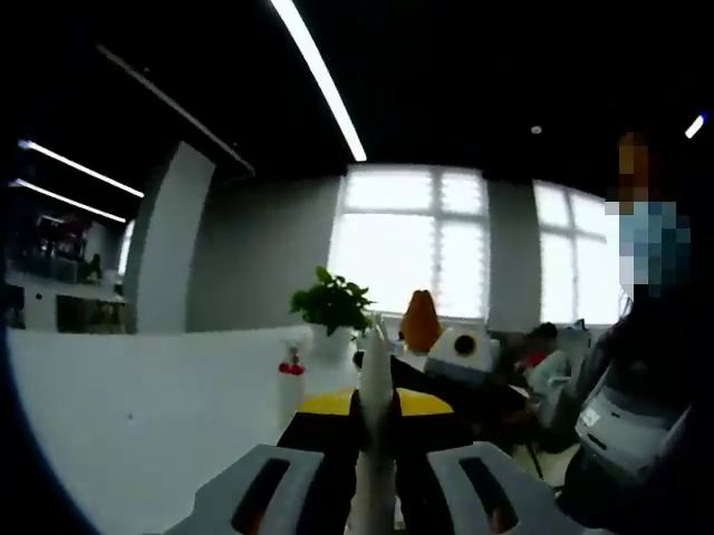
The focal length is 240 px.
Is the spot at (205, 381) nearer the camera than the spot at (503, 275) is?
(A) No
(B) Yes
B
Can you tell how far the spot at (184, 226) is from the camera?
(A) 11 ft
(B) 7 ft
B
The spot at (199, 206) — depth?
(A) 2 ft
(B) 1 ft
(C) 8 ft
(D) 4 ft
C
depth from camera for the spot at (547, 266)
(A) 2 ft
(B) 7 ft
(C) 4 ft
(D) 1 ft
B
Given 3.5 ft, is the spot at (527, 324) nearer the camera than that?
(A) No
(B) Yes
A
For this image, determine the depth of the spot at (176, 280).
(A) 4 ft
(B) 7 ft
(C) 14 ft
B
